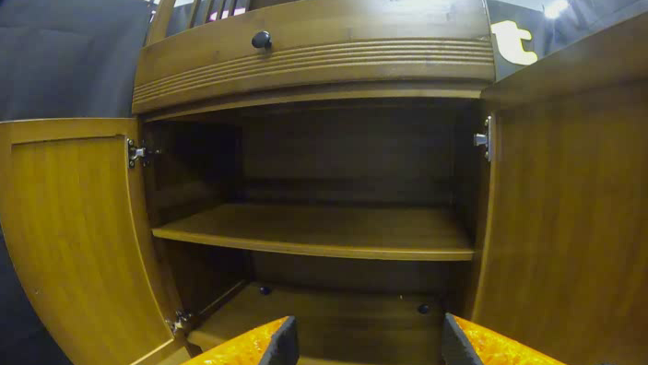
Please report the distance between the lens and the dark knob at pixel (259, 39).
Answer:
about 338 millimetres
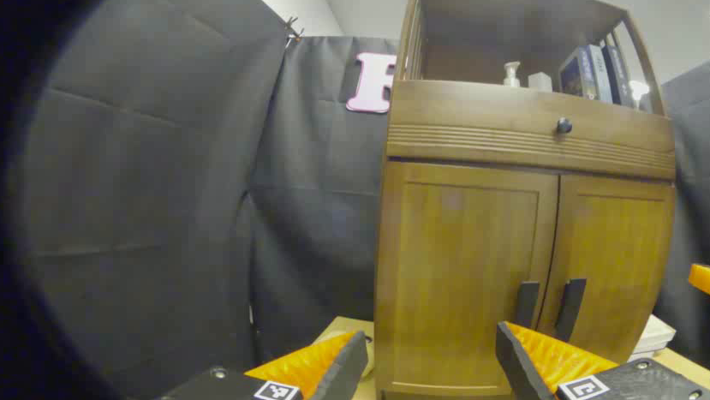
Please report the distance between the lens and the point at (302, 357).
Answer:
about 109 millimetres
